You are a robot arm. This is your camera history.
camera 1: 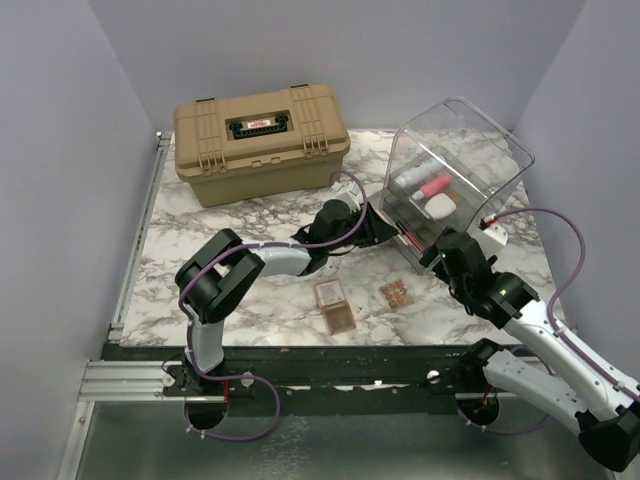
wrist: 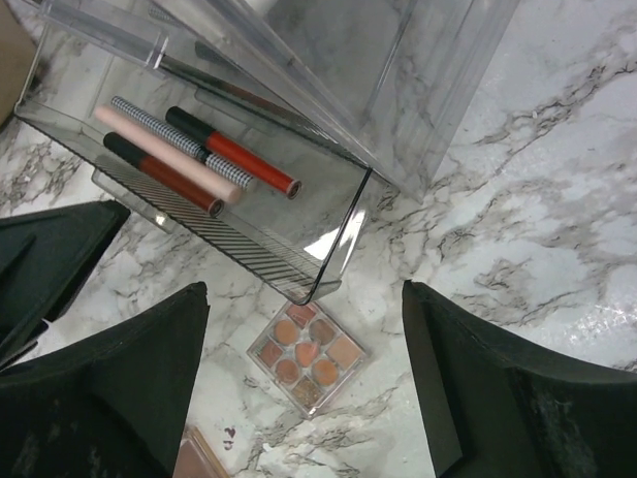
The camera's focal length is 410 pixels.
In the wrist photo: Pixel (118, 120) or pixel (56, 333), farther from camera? pixel (56, 333)
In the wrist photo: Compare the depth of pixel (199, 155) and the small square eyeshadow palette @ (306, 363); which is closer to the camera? pixel (199, 155)
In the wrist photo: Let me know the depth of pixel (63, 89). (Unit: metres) 0.401 metres
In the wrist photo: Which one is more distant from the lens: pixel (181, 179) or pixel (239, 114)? pixel (239, 114)
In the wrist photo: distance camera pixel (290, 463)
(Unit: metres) 0.306 metres
